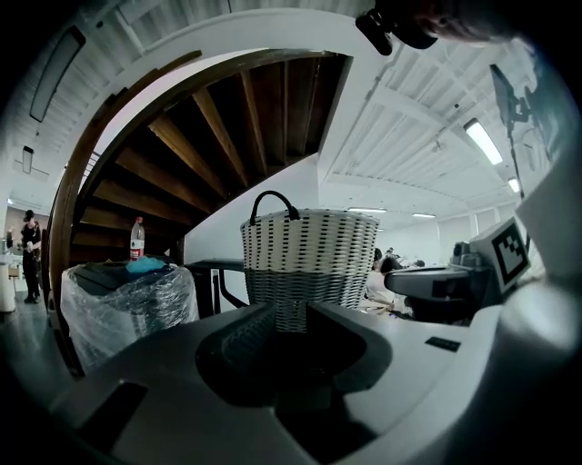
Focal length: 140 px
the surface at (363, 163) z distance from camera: 82.4 inches.
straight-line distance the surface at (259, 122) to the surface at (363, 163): 75.1 inches.
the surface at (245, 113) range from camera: 30.2 inches.
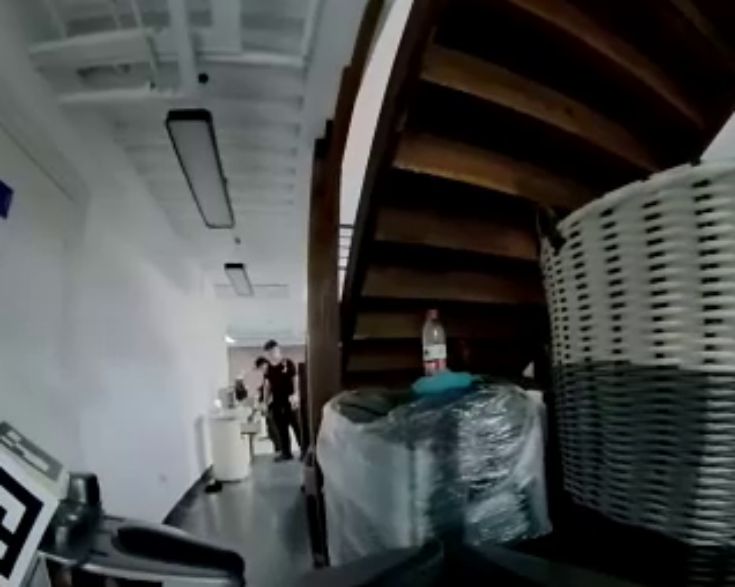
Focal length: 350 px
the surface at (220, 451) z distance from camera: 145.8 inches.
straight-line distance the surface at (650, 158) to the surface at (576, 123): 18.4 inches.
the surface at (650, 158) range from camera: 47.5 inches.
